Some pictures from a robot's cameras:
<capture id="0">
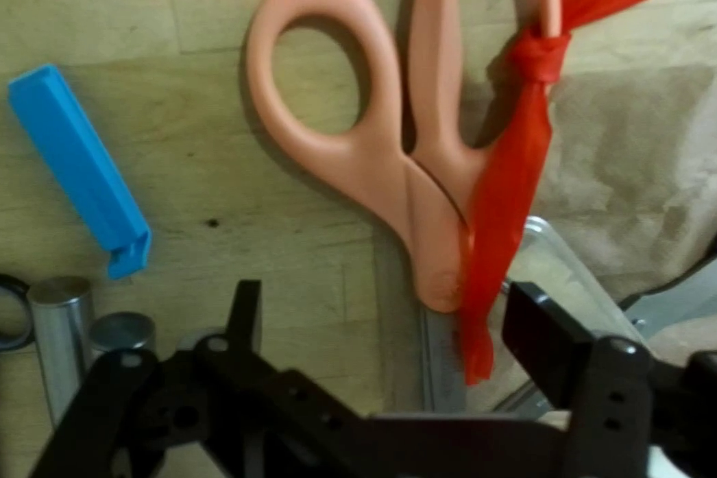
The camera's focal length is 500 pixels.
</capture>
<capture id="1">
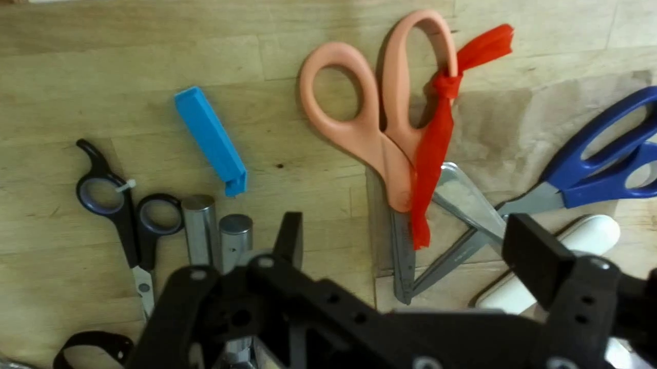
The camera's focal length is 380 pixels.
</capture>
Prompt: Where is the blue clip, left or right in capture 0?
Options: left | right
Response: left

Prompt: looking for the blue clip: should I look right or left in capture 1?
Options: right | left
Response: left

